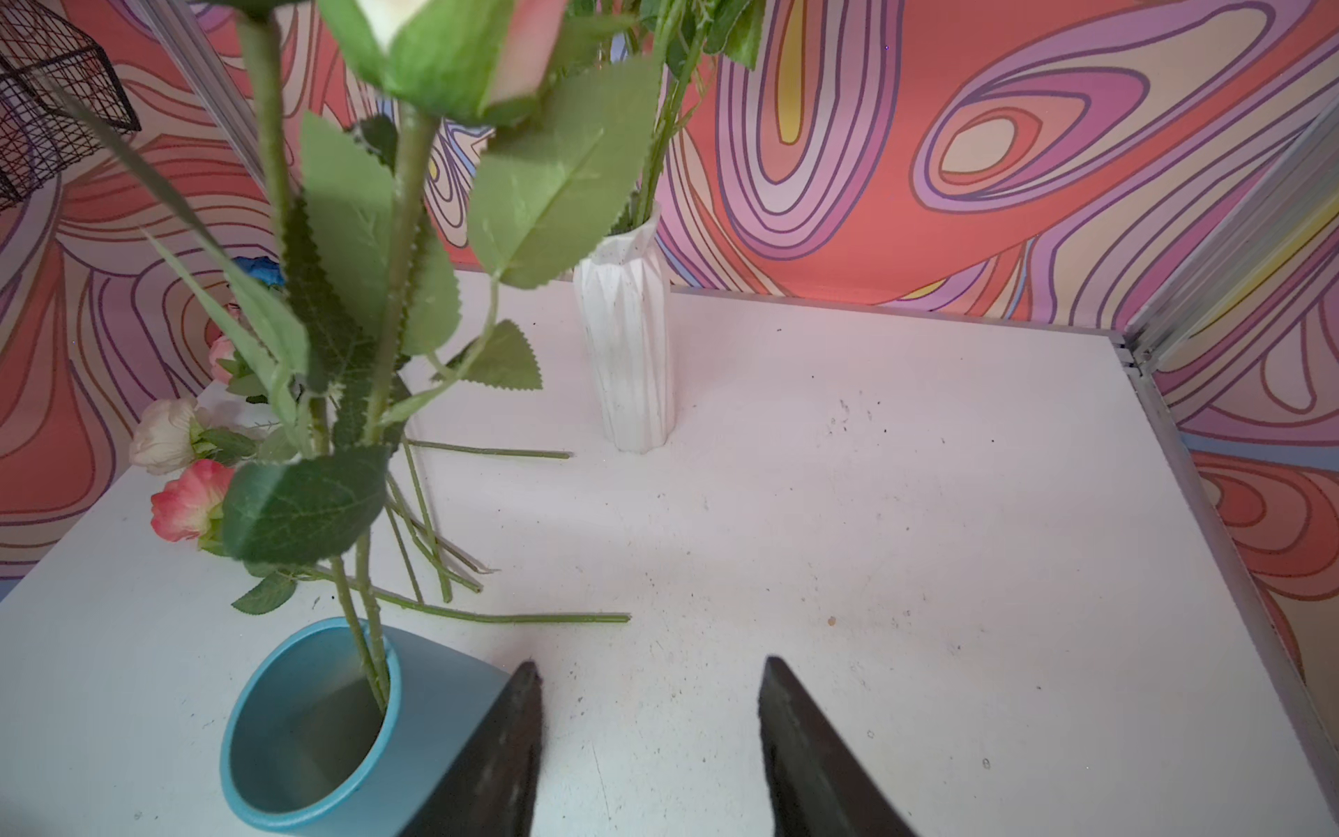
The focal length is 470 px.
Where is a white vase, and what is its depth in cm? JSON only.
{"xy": [621, 277], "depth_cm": 36.1}
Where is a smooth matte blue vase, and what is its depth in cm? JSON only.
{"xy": [290, 725], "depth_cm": 21.9}
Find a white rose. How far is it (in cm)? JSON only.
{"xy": [160, 446], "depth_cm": 50.1}
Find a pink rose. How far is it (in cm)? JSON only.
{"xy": [188, 503], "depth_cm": 45.0}
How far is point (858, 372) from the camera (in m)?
0.558
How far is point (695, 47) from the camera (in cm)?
23.5
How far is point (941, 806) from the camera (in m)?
0.327
